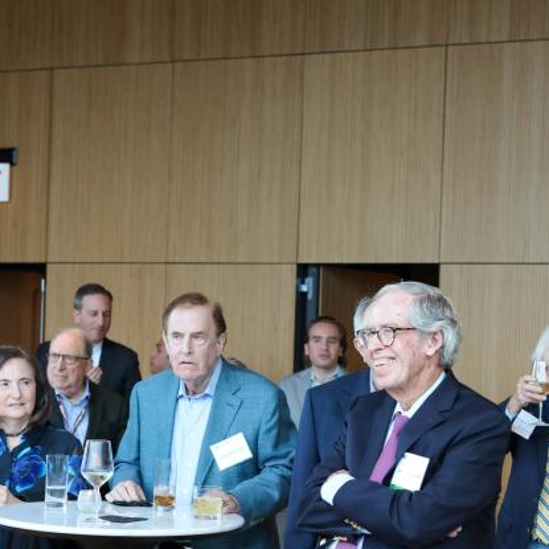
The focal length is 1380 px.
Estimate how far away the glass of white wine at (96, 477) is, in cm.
385.4
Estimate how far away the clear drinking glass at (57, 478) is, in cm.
385.4
